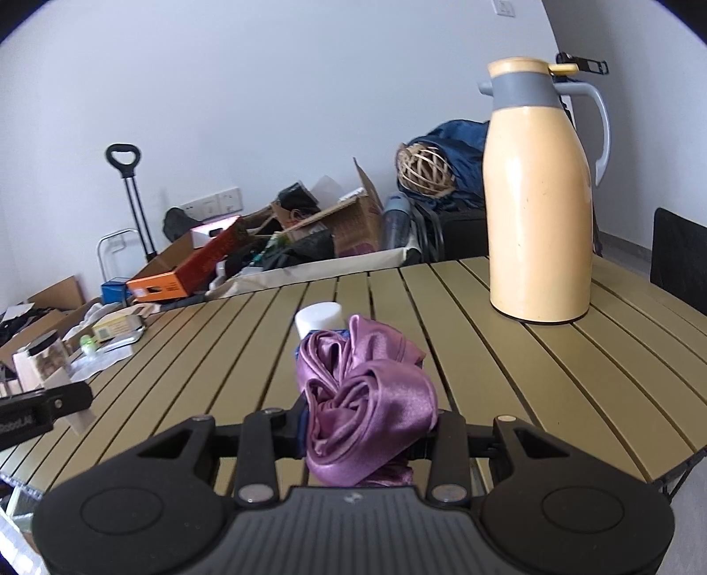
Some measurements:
How far is the surface at (462, 396) from the surface at (492, 68)?
36.2 cm
does the surface at (202, 308) exceed 100 cm in distance from the camera
Write 1 for yes and 0 for no.
0
From the camera, how far is the surface at (384, 242)?
75.3 cm
Which object has the greater depth, the surface at (192, 152) or the surface at (492, 68)?
the surface at (192, 152)
closer one? the surface at (217, 53) / the surface at (462, 396)
the surface at (462, 396)
At what distance from the camera does the surface at (404, 128) appear?
101.0 cm
